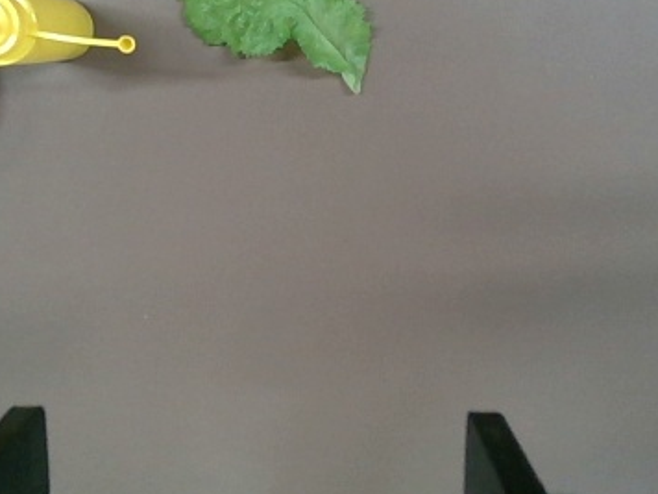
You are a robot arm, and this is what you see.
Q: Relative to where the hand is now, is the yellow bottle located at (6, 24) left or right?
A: left
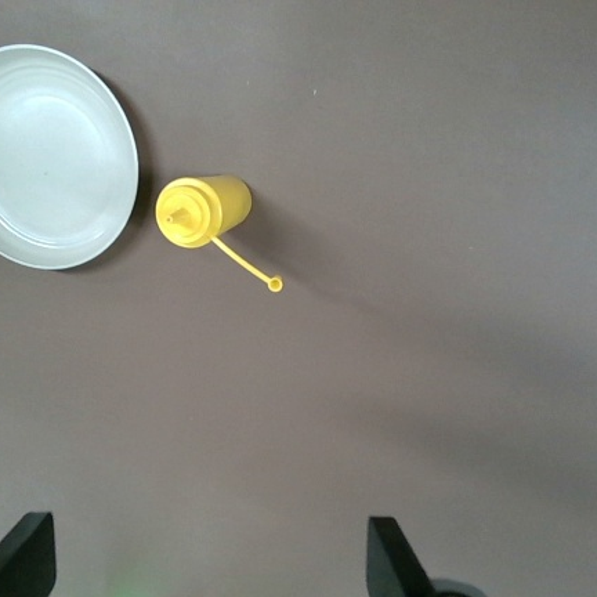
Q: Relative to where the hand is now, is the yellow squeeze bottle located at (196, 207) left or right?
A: left
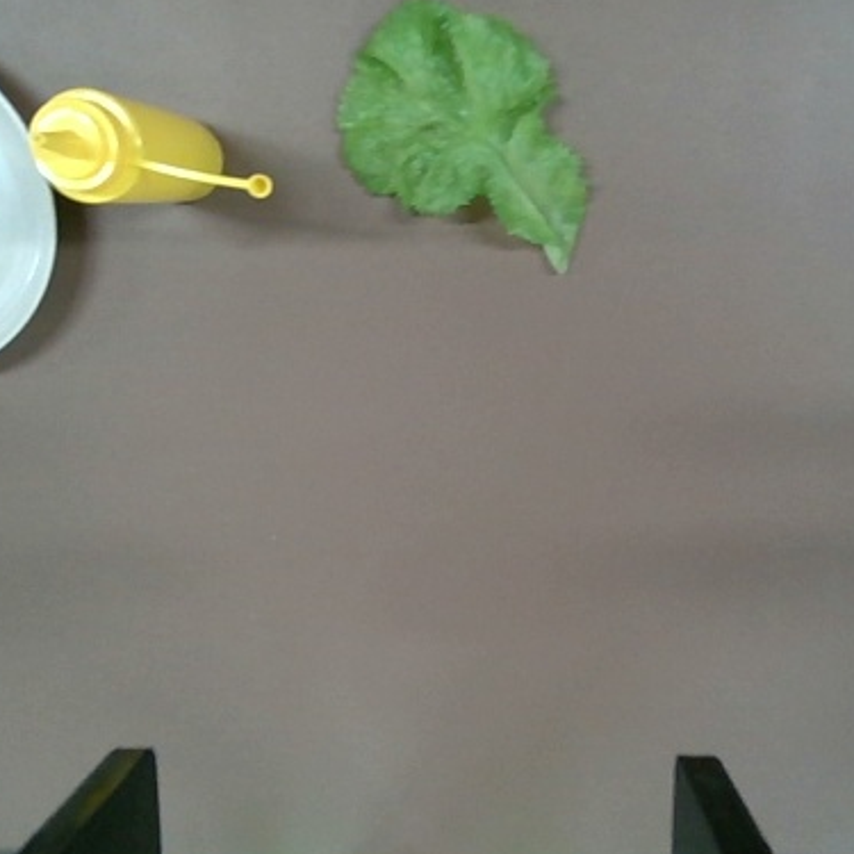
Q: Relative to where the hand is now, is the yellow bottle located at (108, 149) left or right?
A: left
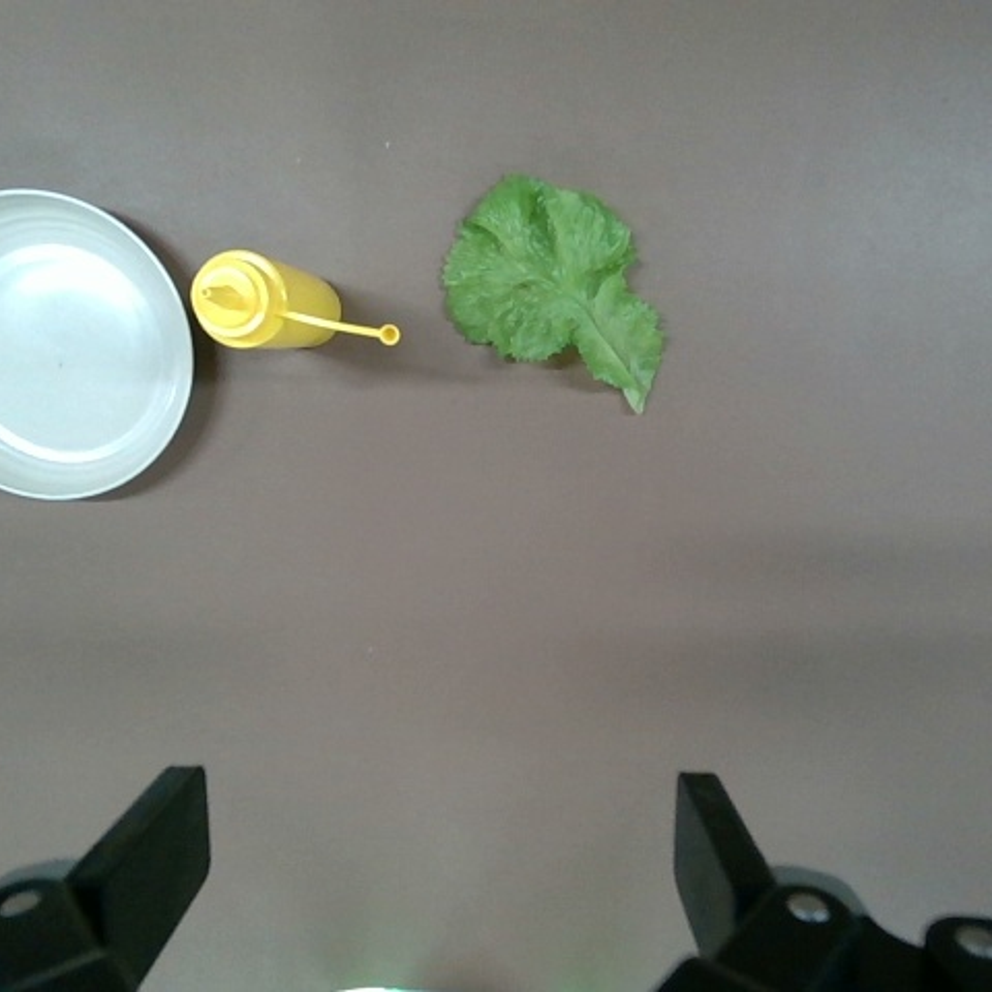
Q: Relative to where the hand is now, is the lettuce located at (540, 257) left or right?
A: right
